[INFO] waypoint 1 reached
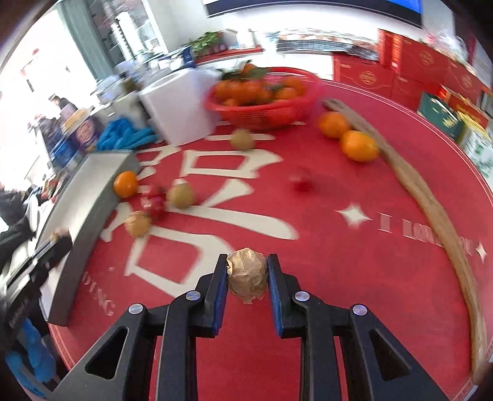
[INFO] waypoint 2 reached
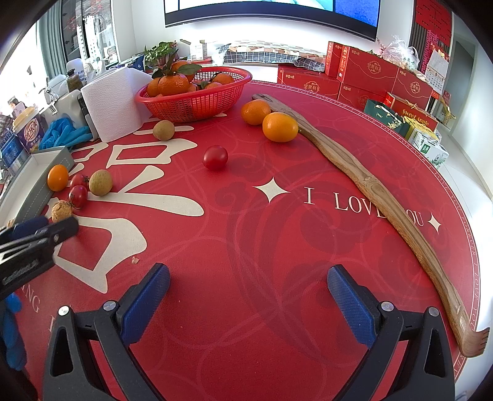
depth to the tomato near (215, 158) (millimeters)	158
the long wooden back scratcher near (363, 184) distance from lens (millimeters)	150
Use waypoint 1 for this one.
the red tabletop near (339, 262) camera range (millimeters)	135
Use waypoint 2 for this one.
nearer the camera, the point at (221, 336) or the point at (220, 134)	point at (221, 336)
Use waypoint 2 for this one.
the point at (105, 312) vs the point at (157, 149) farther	point at (157, 149)
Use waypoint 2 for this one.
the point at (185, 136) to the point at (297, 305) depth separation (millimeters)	104
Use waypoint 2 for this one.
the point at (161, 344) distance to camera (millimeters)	84
